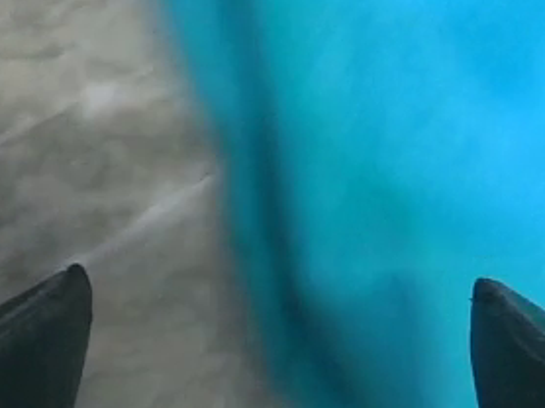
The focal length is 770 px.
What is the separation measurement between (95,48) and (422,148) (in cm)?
7.9

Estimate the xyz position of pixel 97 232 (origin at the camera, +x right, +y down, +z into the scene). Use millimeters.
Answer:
(-35, 6, 157)

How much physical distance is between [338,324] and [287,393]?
0.074 ft

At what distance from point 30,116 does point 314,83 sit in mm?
60

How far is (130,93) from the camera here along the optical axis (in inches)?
6.25

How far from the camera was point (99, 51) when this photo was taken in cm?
15.4

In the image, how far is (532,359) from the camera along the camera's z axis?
10.5 cm

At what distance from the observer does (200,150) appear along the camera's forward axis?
6.66 inches

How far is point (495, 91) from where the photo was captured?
195mm

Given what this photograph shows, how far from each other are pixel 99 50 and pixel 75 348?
0.191 ft

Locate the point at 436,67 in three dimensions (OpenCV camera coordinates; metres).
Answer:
(0.040, -0.033, 0.185)

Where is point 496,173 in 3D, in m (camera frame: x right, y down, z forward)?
(0.058, -0.008, 0.195)

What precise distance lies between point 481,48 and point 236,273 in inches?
3.30

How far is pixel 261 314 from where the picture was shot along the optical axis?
0.597 ft

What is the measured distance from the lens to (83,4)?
0.498ft

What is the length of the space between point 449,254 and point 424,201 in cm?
1.5

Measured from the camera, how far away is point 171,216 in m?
0.166

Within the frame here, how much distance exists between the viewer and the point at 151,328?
0.543 ft

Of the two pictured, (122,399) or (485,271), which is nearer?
(122,399)
